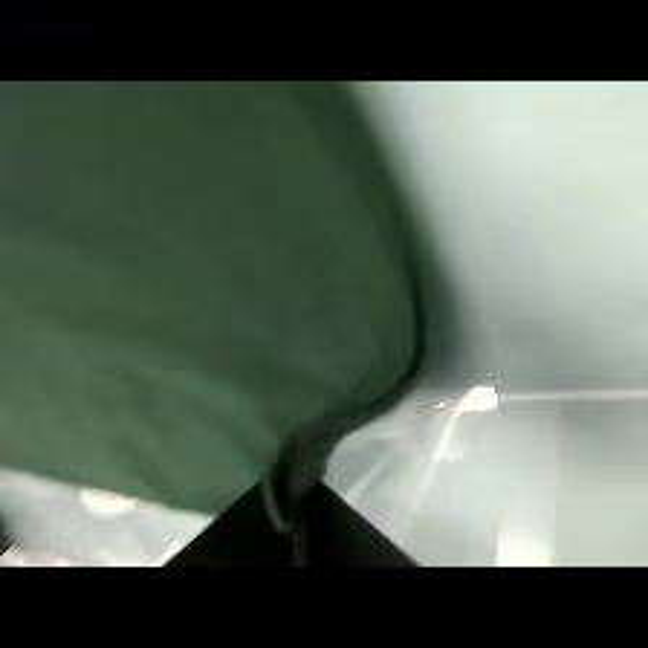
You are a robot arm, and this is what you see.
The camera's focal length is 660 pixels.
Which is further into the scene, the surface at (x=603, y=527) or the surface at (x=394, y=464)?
the surface at (x=394, y=464)
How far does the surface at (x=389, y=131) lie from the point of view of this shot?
around 131 millimeters
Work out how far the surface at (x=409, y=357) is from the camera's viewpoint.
around 164 millimeters
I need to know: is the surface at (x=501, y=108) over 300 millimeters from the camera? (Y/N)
N
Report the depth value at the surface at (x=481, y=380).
around 156 millimeters
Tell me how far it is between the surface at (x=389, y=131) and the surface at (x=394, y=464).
around 99 millimeters
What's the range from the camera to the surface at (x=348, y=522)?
around 153 millimeters
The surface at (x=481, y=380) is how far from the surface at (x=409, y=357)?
around 18 millimeters
